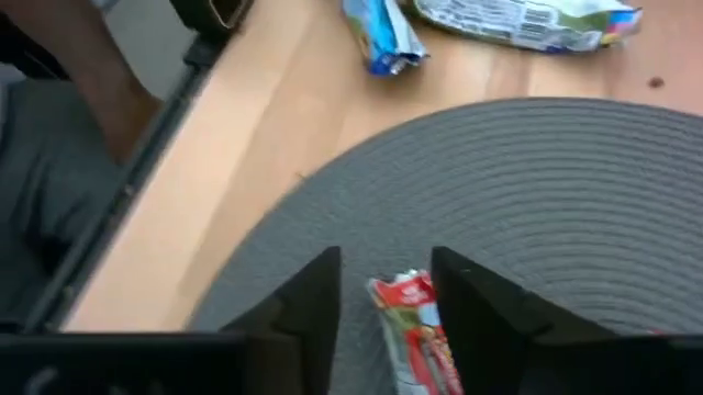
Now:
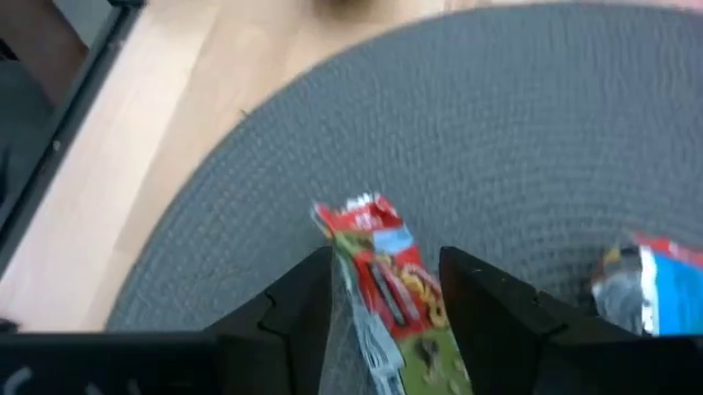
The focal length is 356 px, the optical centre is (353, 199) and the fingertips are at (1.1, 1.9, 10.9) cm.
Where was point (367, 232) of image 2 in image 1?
[414, 305]
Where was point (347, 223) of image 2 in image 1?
[396, 294]
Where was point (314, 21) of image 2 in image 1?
[366, 96]
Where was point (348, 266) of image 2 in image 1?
[395, 334]
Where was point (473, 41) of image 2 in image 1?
[511, 127]
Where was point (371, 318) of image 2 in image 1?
[416, 387]
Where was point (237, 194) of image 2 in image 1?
[293, 252]
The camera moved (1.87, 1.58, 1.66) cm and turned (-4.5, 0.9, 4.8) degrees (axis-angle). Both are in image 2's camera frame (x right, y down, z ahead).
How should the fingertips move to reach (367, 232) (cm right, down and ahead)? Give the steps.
In image 1: (414, 305)
Lens distortion: small
Without the rotation = (414, 305) rotated by (4.5, -0.9, -4.8) degrees = (414, 270)
Disparity in x = 414 - 367 = 47 px
Pixels from centre = 414 - 353 = 61 px
Depth = (focal length * move right - pixels from centre * move ahead) / disparity = (356 * 1.87 - 61 * 1.66) / 47 = (665.72 - 101.26) / 47 = 564.46 / 47 = 12.0 cm
Right of the camera = (x - centre x) * depth / focal length = (367 - 353) * 12.0 / 356 = 0.5 cm
Down from the camera = (y - centre y) * depth / focal length = (232 - 199) * 12.0 / 356 = 1.1 cm
From the fingertips = (right, down, depth) - fingertips = (0.5, 1.1, 12.0) - (1.1, 1.9, 10.9) = (-0.6, -0.8, 1.1) cm
Would the fingertips close on that exact spot? maybe
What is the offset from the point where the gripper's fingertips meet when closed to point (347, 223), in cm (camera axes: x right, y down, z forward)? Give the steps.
In image 1: (396, 294)
Lens distortion: small
Without the rotation = (396, 294) rotated by (4.5, -0.9, -4.8) degrees = (396, 261)
Disparity in x = 396 - 347 = 49 px
Pixels from centre = 396 - 353 = 43 px
Depth = (focal length * move right - pixels from centre * move ahead) / disparity = (356 * 1.87 - 43 * 1.66) / 49 = (665.72 - 71.38) / 49 = 594.34 / 49 = 12.1 cm
Right of the camera = (x - centre x) * depth / focal length = (347 - 353) * 12.1 / 356 = -0.2 cm
Down from the camera = (y - centre y) * depth / focal length = (223 - 199) * 12.1 / 356 = 0.8 cm
From the fingertips = (right, down, depth) - fingertips = (-0.2, 0.8, 12.1) - (1.1, 1.9, 10.9) = (-1.3, -1.1, 1.2) cm
Would the fingertips close on that exact spot? maybe
